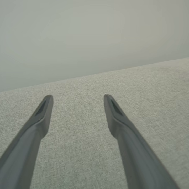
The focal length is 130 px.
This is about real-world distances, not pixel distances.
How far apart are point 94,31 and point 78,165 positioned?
0.456 meters

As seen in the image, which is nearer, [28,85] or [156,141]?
[156,141]

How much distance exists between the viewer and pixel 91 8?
42.3cm

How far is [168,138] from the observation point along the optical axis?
0.544 ft

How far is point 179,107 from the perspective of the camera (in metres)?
0.213

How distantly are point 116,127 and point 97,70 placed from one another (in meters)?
0.502

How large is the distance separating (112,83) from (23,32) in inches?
13.86

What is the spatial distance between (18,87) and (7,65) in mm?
98

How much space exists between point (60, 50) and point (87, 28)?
4.95 inches

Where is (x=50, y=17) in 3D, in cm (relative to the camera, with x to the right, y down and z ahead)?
(-14.4, -25.6, 39.3)

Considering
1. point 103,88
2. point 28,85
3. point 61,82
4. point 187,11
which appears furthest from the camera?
point 187,11

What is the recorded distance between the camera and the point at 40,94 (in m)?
0.245

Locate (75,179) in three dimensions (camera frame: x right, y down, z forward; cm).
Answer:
(-1.8, 8.2, 12.2)

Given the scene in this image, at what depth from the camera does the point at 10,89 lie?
0.483m

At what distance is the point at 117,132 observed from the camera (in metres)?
0.081

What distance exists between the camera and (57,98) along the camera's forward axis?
23.1cm

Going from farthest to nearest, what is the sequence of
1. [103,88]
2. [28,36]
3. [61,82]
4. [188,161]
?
[28,36] > [61,82] > [103,88] > [188,161]

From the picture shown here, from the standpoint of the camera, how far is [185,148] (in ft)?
0.513

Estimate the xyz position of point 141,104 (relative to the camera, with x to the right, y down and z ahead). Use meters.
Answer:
(0.073, 0.016, 0.216)

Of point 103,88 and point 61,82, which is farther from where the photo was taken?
point 61,82

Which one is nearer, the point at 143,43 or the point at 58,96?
the point at 58,96

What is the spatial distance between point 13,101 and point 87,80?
0.536ft

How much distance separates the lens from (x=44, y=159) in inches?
5.32
